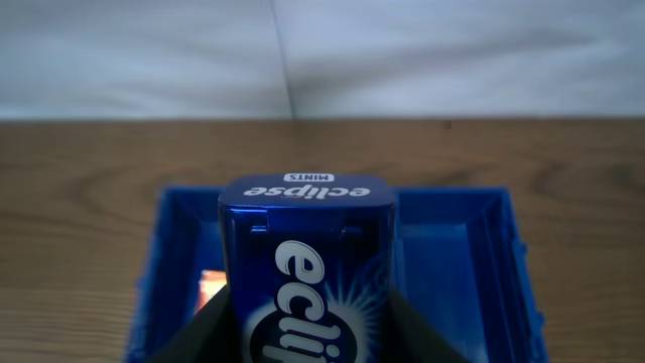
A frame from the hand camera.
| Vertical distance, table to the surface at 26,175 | 0.0in |
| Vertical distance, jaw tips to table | 9.5in |
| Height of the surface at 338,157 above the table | 0.0in |
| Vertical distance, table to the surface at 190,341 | 10.9in |
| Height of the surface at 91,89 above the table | 2.3in |
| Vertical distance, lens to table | 13.5in |
